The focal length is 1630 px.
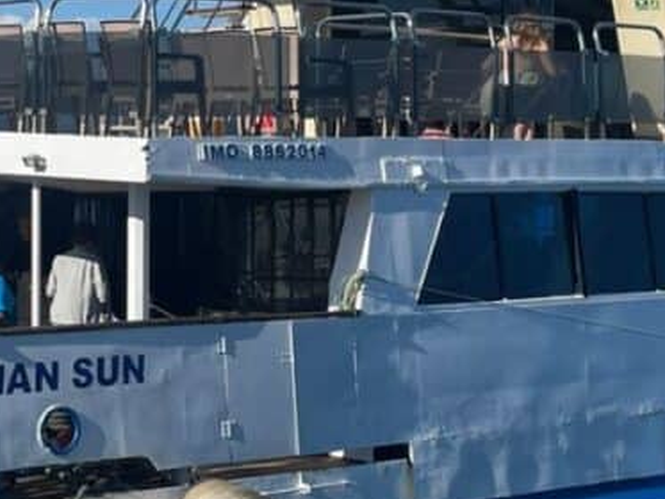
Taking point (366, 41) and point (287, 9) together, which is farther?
point (287, 9)

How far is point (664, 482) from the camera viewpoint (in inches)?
421

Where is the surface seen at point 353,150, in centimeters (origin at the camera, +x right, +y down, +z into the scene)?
(12, -55, 919)

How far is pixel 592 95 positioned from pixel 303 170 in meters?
2.42

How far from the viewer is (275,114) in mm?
8956

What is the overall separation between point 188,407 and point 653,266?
3531mm

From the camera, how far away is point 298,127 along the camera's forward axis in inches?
360

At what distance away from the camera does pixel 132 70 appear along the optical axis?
8.63 m

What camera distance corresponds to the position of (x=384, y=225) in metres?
9.34

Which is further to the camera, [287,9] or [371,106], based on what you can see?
[287,9]

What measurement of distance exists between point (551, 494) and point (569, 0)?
12.6 feet

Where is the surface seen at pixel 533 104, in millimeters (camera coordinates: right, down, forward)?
(1225, -895, 10211)

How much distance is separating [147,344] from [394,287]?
161 centimetres

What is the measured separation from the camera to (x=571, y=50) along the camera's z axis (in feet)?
38.4

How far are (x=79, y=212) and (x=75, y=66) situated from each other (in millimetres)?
1668

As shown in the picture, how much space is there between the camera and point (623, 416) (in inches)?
410

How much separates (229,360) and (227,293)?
1.17 metres

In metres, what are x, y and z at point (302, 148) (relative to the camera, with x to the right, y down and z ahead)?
(-0.17, -0.55, 8.96)

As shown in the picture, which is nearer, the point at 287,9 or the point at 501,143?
the point at 501,143

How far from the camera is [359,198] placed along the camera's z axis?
9.34 metres

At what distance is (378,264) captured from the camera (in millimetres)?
9337
